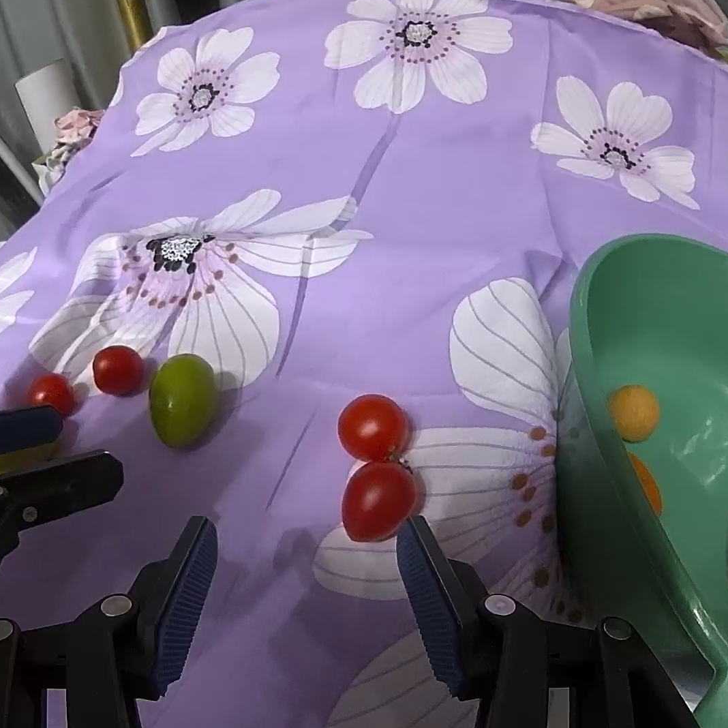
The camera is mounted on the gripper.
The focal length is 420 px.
Q1. Panning a tight window horizontally from the small yellow fruit at <634, 405> toward the yellow-green fruit at <183, 396>: is that a pan to the left or right?
A1. left

Q2. If this image had been mistakenly mirrored left-to-right, on which side of the yellow-green fruit at <183, 396> would the small yellow fruit at <634, 405> appear, left or right?
A2. left

